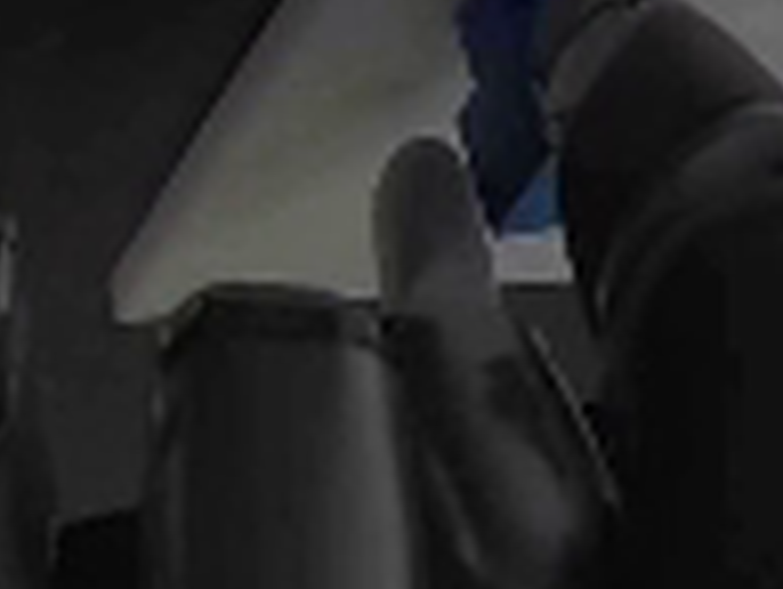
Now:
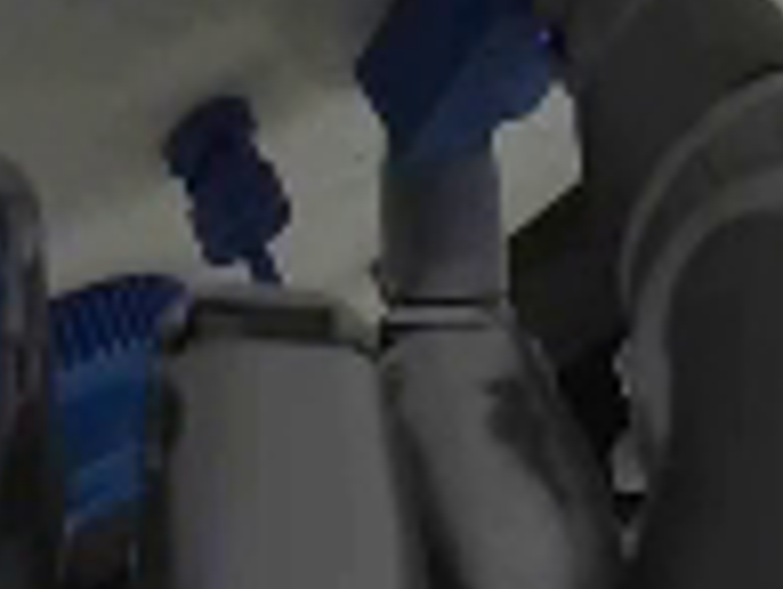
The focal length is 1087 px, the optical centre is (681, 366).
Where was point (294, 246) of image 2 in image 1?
out of view
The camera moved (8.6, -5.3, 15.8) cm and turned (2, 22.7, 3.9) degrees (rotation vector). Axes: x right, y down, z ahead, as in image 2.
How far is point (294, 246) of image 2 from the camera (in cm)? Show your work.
Match in image 1: out of view, so can't triangulate
Depth by eye ≈ 20.7 cm
